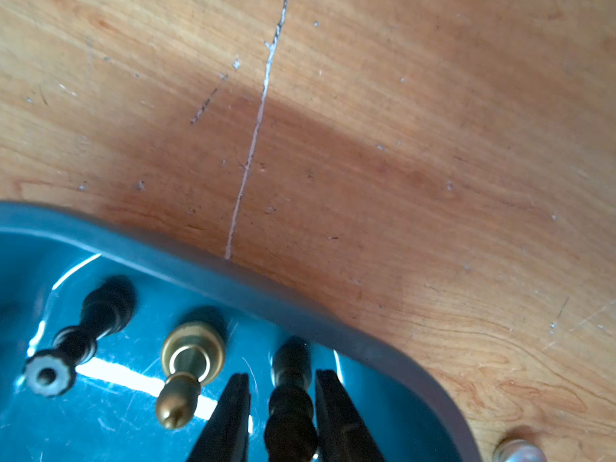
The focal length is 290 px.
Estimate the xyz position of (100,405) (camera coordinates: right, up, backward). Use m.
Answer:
(-0.089, -0.070, -0.120)

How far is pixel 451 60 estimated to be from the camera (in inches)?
5.30

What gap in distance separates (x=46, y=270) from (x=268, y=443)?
0.341 feet

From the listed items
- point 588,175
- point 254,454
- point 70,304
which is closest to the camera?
point 70,304

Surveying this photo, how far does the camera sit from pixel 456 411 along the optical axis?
0.247ft

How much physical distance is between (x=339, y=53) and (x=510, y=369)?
16.6cm

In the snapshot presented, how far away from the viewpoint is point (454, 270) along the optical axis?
5.78 inches

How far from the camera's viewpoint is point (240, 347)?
0.128 metres

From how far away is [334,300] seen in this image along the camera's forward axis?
0.137m

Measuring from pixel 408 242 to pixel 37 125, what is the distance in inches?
6.44

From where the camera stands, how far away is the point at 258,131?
122 millimetres

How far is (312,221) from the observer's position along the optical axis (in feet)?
0.428

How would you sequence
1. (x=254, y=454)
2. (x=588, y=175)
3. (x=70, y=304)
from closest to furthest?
(x=70, y=304) < (x=254, y=454) < (x=588, y=175)

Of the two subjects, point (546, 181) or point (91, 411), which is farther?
point (546, 181)

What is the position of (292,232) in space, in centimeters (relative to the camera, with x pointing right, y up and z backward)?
(-0.8, -0.1, -12.9)

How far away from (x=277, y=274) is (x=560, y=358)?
15.3 cm

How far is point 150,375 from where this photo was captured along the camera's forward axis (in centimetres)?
12.2

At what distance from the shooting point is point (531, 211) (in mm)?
151

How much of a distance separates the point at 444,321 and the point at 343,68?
0.120 m

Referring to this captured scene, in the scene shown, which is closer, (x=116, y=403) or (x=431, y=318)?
(x=116, y=403)

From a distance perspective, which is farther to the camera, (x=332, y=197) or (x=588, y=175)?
(x=588, y=175)

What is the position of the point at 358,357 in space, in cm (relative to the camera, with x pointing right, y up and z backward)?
(1.1, -2.6, -6.7)

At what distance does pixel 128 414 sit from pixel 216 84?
13.7 cm
